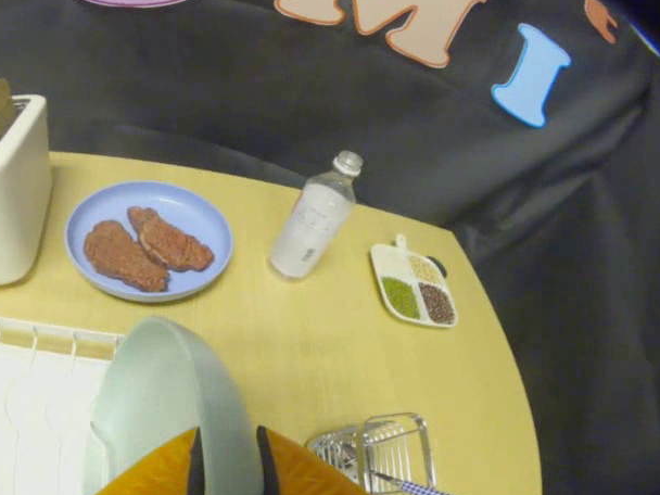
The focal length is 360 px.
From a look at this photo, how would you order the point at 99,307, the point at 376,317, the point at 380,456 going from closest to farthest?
the point at 99,307 → the point at 380,456 → the point at 376,317

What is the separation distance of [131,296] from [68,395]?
13.1 cm

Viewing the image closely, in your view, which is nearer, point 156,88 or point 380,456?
point 380,456

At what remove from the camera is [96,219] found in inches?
14.67

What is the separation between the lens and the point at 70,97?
470mm

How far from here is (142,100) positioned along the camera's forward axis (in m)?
0.534

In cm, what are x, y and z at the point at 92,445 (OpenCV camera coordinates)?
(-15.4, 15.3, 16.4)

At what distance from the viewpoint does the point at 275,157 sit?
2.281 feet

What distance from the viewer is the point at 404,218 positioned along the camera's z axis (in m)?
0.756

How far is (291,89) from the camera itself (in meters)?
0.584

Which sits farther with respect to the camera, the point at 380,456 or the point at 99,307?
the point at 380,456

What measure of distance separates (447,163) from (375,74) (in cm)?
26.9

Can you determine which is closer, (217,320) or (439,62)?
(217,320)

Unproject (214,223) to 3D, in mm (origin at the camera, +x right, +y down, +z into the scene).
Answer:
(-147, -39, 443)

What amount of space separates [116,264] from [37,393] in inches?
7.21

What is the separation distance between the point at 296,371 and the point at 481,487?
1.163ft

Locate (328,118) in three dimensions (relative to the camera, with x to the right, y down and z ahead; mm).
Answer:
(10, -281, 642)

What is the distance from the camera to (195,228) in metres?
0.437

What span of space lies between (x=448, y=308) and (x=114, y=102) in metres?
0.714

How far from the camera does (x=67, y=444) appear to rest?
0.184 meters

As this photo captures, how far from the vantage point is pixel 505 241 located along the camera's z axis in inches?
35.59

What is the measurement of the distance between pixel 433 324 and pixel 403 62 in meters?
0.515

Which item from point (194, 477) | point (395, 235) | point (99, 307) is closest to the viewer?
point (194, 477)
